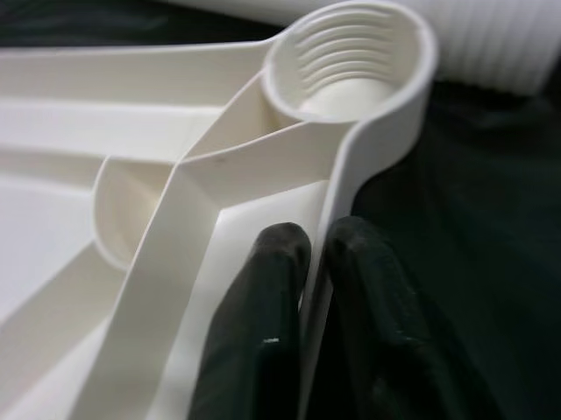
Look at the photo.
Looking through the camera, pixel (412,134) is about 0.128 m away.
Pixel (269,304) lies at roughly 0.062 m from the camera.
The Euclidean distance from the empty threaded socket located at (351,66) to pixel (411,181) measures 0.054 m.
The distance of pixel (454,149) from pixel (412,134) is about 0.016 m.
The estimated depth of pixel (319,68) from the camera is 0.144 m.
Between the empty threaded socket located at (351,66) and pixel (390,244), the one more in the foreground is pixel (390,244).
